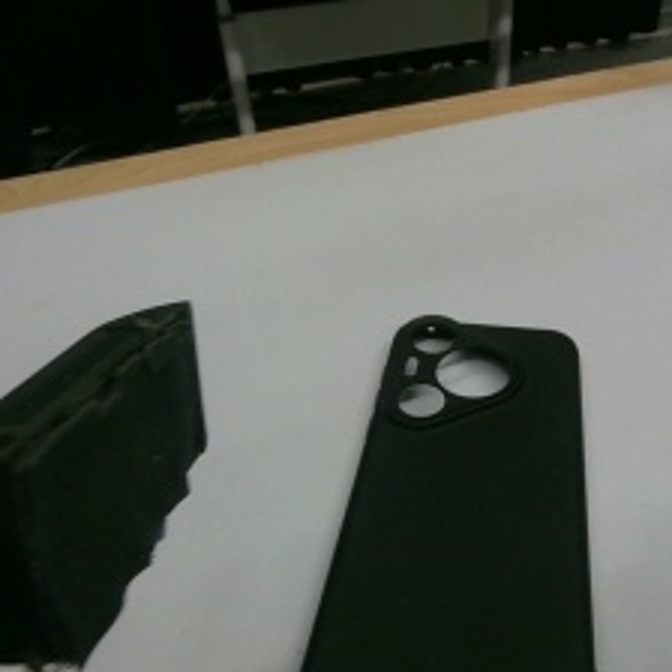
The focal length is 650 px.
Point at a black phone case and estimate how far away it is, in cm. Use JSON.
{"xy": [457, 595], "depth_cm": 18.5}
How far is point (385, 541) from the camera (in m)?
0.20
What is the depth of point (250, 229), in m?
0.36
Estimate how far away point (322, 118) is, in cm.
200.9
